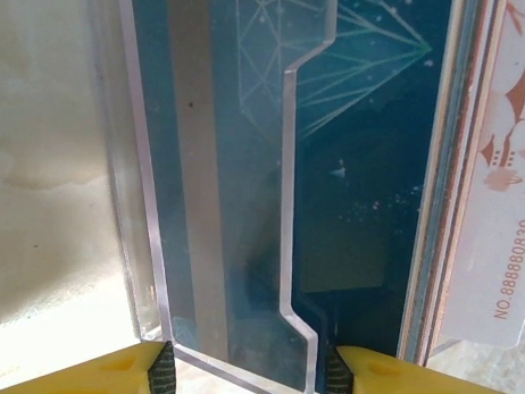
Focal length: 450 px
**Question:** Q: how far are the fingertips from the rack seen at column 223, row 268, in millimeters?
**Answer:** 23 mm

